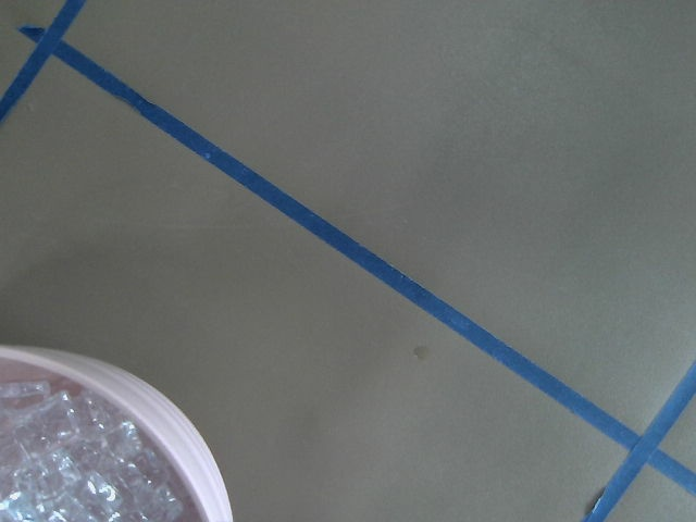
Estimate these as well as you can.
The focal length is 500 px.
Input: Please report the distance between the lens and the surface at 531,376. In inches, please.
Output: 10.8 inches
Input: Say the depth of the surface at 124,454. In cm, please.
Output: 23.6 centimeters
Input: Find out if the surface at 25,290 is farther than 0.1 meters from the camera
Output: yes
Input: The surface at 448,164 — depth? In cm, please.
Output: 27.6 centimeters
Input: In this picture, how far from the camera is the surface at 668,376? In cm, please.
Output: 27.2 centimeters
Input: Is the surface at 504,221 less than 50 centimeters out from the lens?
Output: yes
